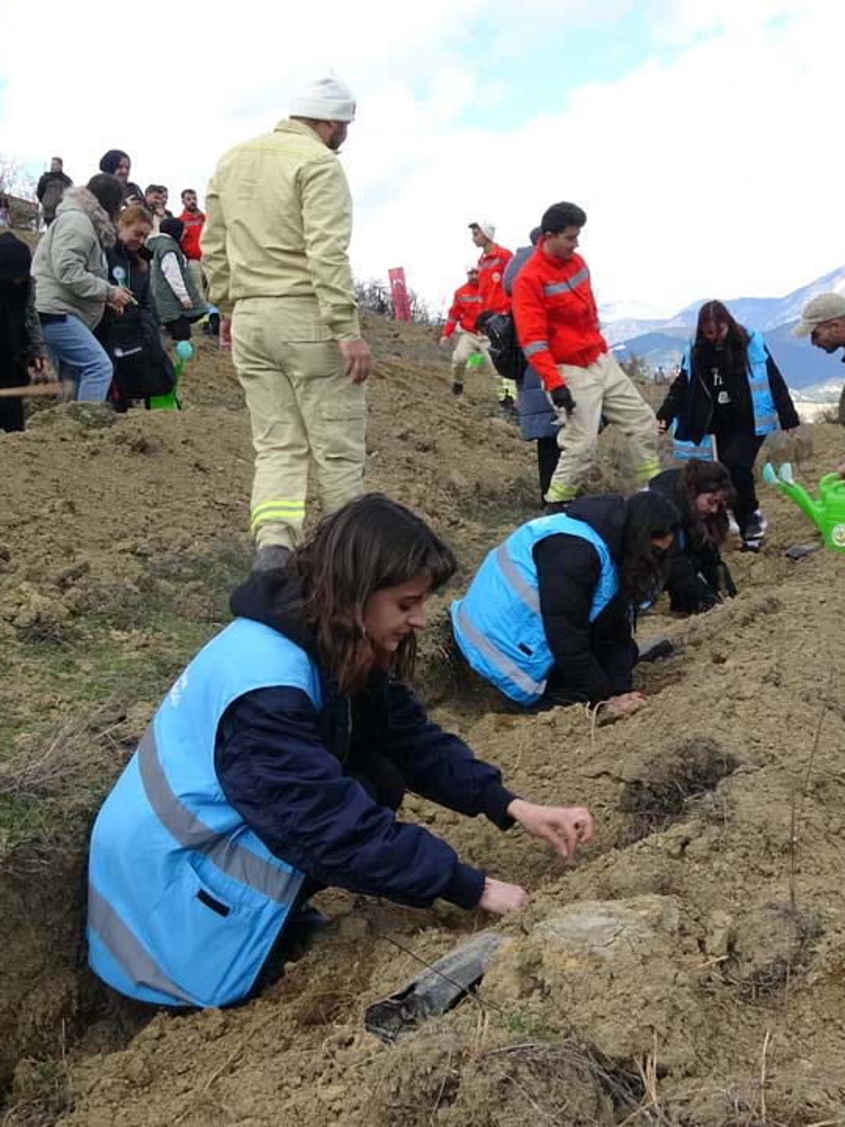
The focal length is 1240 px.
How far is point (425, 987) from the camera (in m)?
2.39
